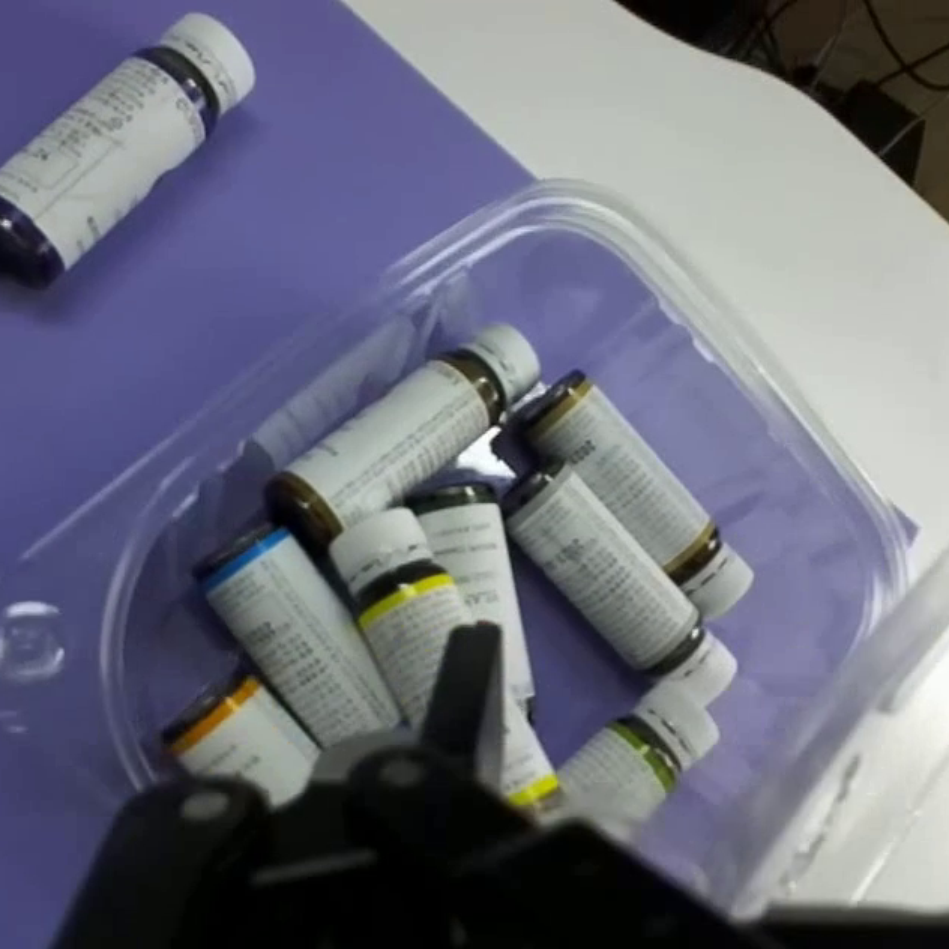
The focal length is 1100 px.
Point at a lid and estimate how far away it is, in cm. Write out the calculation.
Position in the image: (383, 542)
Edges: (335, 568), (420, 528)
Span in pixels = √((420 - 335)² + (568 - 528)²) = 94 px
Real span ≈ 2.2 cm
Depth = focal length · real span / span in pixels = 1100 · 2.2 / 94 = 25.7 cm
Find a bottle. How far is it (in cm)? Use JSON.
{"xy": [69, 185], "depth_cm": 24.7}
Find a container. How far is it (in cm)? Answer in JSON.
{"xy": [83, 655], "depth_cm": 25.2}
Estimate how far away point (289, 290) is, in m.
0.289
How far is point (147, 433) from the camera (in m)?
0.267
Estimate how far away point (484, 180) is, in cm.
32.3
